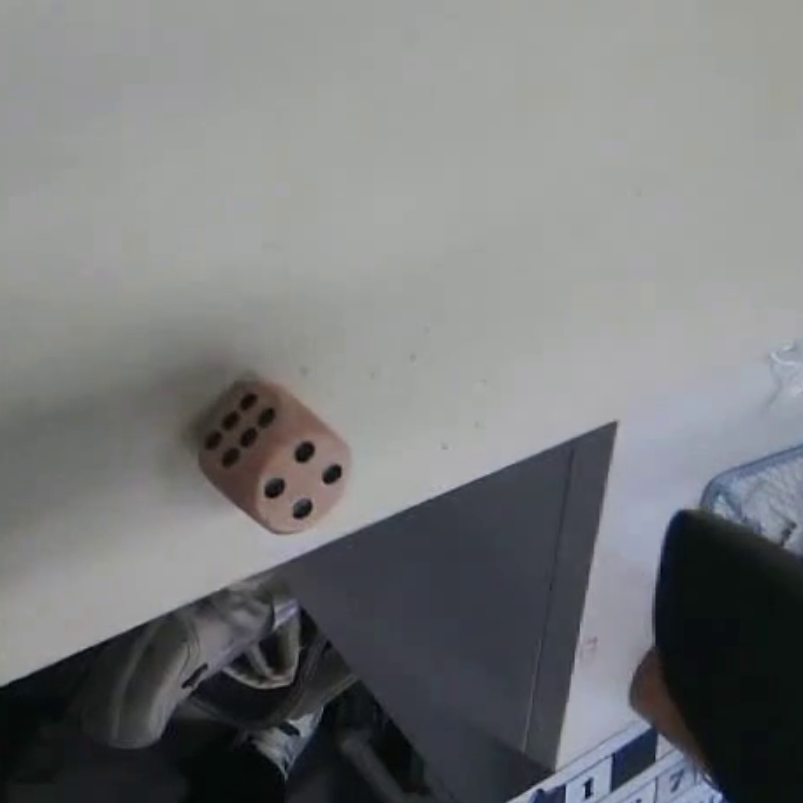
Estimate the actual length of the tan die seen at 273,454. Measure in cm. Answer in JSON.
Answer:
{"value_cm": 4.0}
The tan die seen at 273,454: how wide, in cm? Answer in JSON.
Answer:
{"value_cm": 2.9}
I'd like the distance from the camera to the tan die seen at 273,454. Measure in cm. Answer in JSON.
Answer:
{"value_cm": 20.3}
